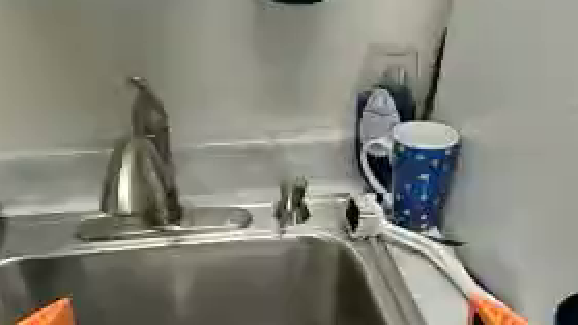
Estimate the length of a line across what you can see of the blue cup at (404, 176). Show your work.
True size ≈ 13.9 cm
Edge pixels: (393, 217), (419, 121)
Size in pixels = √((419 − 393)² + (217 − 121)²) = 99 px
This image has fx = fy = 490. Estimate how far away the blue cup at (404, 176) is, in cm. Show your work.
Distance = focal length × true size / size in pixels = 490 × 13.9 / 99 = 68.8 cm
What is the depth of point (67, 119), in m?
0.743
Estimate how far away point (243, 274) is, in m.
0.733
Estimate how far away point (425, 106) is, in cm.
75.1
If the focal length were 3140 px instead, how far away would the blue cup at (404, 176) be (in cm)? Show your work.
Distance = focal length × true size / size in pixels = 3140 × 13.9 / 99 = 440.9 cm
